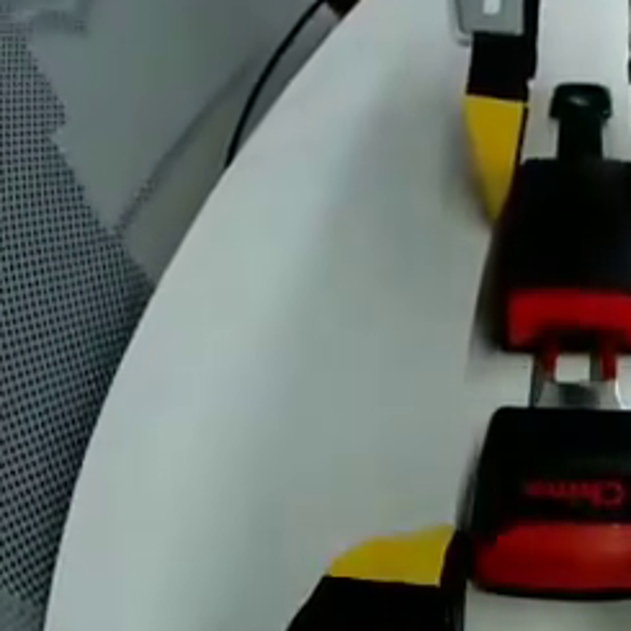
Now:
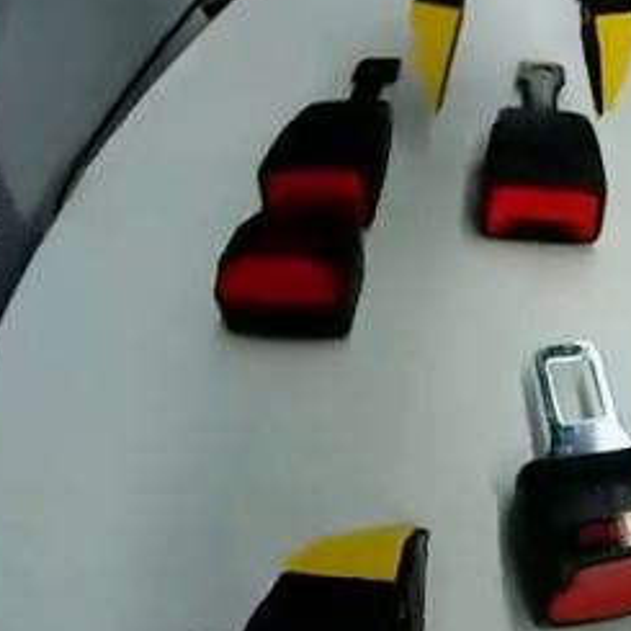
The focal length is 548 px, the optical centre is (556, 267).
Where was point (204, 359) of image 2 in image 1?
hidden
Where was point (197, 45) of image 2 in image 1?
[325, 52]
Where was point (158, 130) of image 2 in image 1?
[288, 170]
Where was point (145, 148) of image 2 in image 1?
[272, 196]
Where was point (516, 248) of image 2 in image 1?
out of view
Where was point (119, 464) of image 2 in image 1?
out of view
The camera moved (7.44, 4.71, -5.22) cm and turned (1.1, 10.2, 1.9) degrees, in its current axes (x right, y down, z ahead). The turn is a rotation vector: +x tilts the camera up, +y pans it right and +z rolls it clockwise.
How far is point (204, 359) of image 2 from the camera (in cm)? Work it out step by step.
Match in image 1: hidden, so can't triangulate
Estimated depth ≈ 17.2 cm
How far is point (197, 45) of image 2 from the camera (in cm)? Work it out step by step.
Match in image 1: (325, 52)
Lens distortion: too large to triangulate
Estimated depth ≈ 33.7 cm
